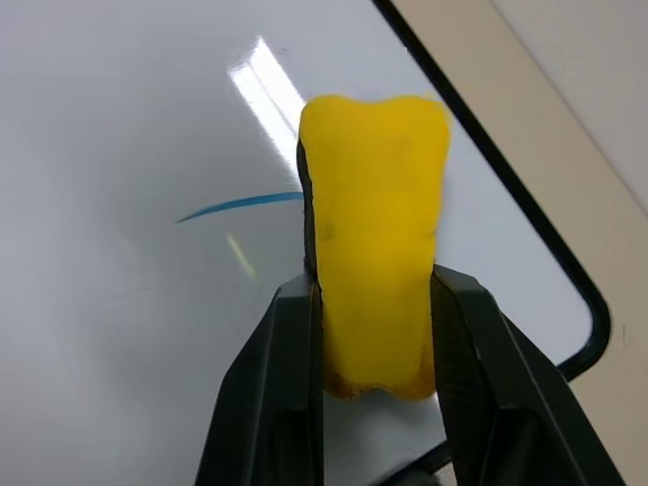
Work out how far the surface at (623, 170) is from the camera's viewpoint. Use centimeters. 14.4 cm
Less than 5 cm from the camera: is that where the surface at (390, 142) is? no
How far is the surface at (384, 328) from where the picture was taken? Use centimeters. 9.1 cm
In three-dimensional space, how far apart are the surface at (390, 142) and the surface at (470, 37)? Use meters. 0.074 m
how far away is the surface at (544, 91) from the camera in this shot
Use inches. 5.8 in
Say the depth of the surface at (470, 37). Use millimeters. 146 mm
